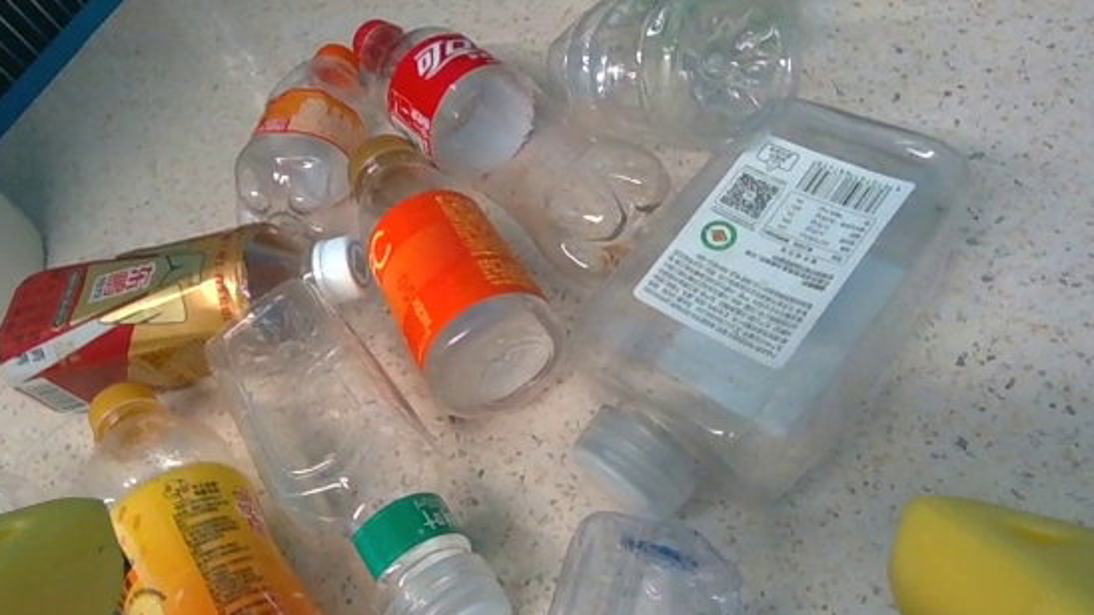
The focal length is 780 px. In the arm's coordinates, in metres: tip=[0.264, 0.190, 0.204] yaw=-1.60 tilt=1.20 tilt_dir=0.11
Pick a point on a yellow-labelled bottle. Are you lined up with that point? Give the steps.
Yellow-labelled bottle: pixel (228, 580)
Going straight down, the gripper lands: below the image
Gap right in the image ≈ -0.146 m
Gap up in the image ≈ 0.054 m
Image right, in the arm's axes = (cos(yaw), sin(yaw)) = (cos(-1.60), sin(-1.60)) = (-0.029, -1.000)
Image up, in the arm's axes = (-sin(yaw), cos(yaw)) = (1.000, -0.029)
Move = gap right × image right + gap up × image up = -0.146 × (-0.029, -1.000) + 0.054 × (1.000, -0.029) = (0.058, 0.144) m
Target = tip + move = (0.264, 0.190) + (0.058, 0.144) = (0.322, 0.334) m
Distance to move = √(0.058² + 0.144²) = 0.155 m
Lined up (within 0.02 m)? 0.155 ≥ 0.02, so no
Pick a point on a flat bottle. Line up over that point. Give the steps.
Flat bottle: pixel (787, 270)
Going straight down, the gripper lands: below the image
Gap right in the image ≈ 0.055 m
Gap up in the image ≈ 0.132 m
Image right, in the arm's axes = (cos(yaw), sin(yaw)) = (cos(-1.60), sin(-1.60)) = (-0.029, -1.000)
Image up, in the arm's axes = (-sin(yaw), cos(yaw)) = (1.000, -0.029)
Move = gap right × image right + gap up × image up = 0.055 × (-0.029, -1.000) + 0.132 × (1.000, -0.029) = (0.130, -0.059) m
Target = tip + move = (0.264, 0.190) + (0.130, -0.059) = (0.394, 0.131) m
Distance to move = √(0.130² + (-0.059)²) = 0.143 m
Lined up before the move (within 0.02 m)? 0.143 ≥ 0.02, so no
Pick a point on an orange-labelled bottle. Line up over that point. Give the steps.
Orange-labelled bottle: pixel (448, 290)
Going straight down, the gripper lands: below the image
Gap right in the image ≈ -0.064 m
Gap up in the image ≈ 0.148 m
Image right, in the arm's axes = (cos(yaw), sin(yaw)) = (cos(-1.60), sin(-1.60)) = (-0.029, -1.000)
Image up, in the arm's axes = (-sin(yaw), cos(yaw)) = (1.000, -0.029)
Move = gap right × image right + gap up × image up = -0.064 × (-0.029, -1.000) + 0.148 × (1.000, -0.029) = (0.150, 0.060) m
Target = tip + move = (0.264, 0.190) + (0.150, 0.060) = (0.414, 0.250) m
Distance to move = √(0.150² + 0.060²) = 0.162 m
Lined up before the move (within 0.02 m)? 0.162 ≥ 0.02, so no
